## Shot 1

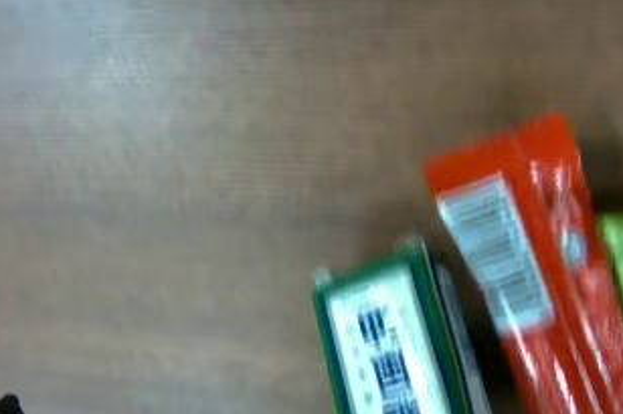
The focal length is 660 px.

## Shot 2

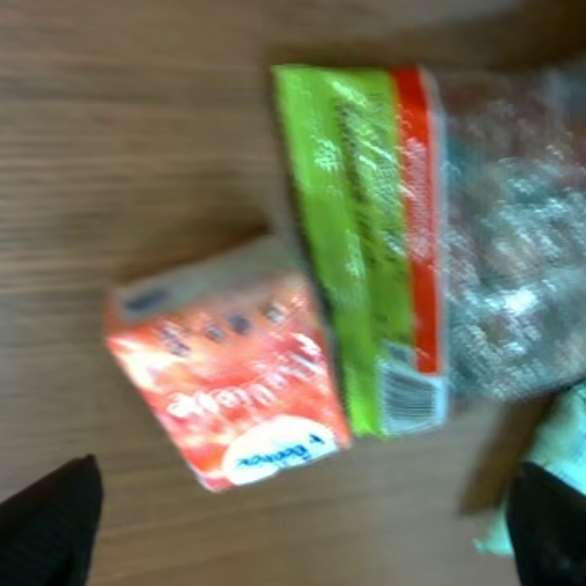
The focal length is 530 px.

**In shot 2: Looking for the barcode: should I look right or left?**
Right

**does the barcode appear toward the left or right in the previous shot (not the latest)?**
Right

